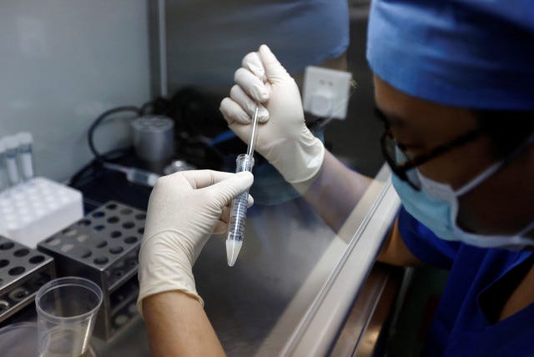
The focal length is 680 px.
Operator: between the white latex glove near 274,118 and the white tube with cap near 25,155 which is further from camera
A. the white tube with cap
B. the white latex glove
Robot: A
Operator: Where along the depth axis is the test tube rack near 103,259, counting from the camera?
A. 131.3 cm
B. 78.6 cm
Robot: B
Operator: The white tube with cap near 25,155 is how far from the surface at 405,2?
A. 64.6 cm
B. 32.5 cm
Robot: A
